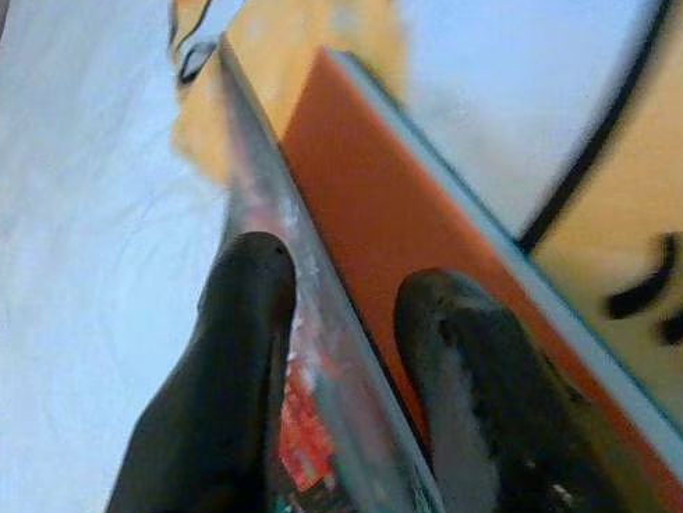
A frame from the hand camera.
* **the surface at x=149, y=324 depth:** 32 centimetres
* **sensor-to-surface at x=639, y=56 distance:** 11 centimetres
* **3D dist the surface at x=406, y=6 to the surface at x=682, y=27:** 7 centimetres
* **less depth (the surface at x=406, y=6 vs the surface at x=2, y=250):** The surface at x=406, y=6
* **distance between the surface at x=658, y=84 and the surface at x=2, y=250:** 71 centimetres
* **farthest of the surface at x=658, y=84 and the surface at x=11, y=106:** The surface at x=11, y=106
